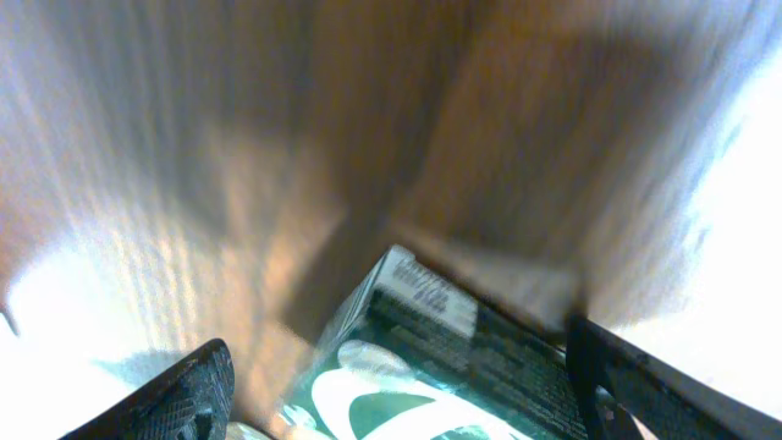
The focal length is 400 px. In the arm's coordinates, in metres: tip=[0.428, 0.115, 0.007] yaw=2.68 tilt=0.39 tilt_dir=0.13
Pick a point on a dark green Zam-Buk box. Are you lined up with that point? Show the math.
Dark green Zam-Buk box: pixel (430, 370)
Spot straight below the gripper: (386, 363)
Gap right in the picture: about 0.011 m
Gap up in the picture: about 0.011 m
Picture right, in the arm's axes = (cos(yaw), sin(yaw)) = (cos(2.68), sin(2.68)) = (-0.895, 0.445)
Picture up, in the arm's axes = (-sin(yaw), cos(yaw)) = (-0.445, -0.895)
Move = gap right * picture right + gap up * picture up = 0.011 * (-0.895, 0.445) + 0.011 * (-0.445, -0.895) = (-0.015, -0.005) m
Target = tip + move = (0.428, 0.115) + (-0.015, -0.005) = (0.413, 0.110) m
Distance to move = sqrt((-0.015)^2 + (-0.005)^2) = 0.016 m
Lined up (within 0.02 m)? 0.016 < 0.02, so yes
